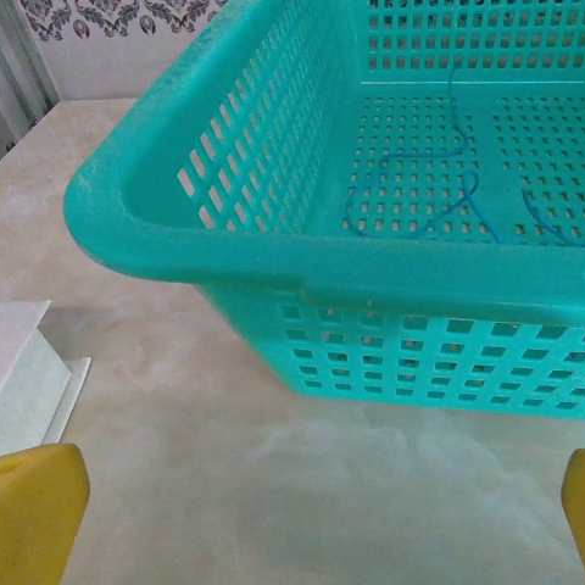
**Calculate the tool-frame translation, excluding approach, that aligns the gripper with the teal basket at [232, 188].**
Go 3.3 centimeters left and 3.2 centimeters up.

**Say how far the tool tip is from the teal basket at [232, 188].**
It's 11.0 centimeters.

